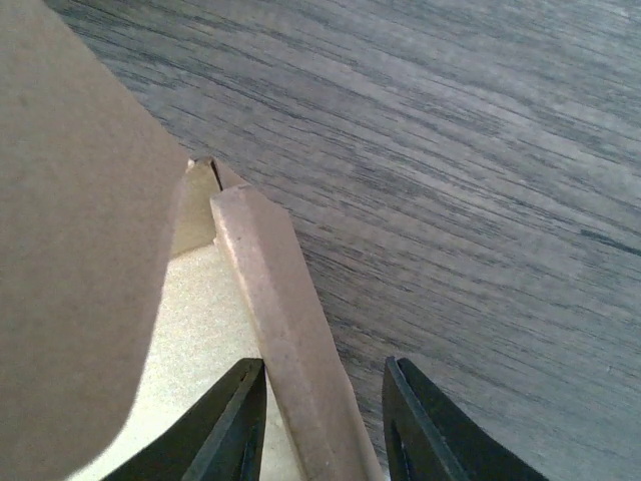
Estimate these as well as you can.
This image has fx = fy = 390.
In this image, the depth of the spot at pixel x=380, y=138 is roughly 0.127 m.
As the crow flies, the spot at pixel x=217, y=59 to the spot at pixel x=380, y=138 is 0.062 m.
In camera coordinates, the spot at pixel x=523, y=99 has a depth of 0.124 m.
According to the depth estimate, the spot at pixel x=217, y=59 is 0.134 m from the camera.
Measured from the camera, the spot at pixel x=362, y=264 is 0.125 m away.
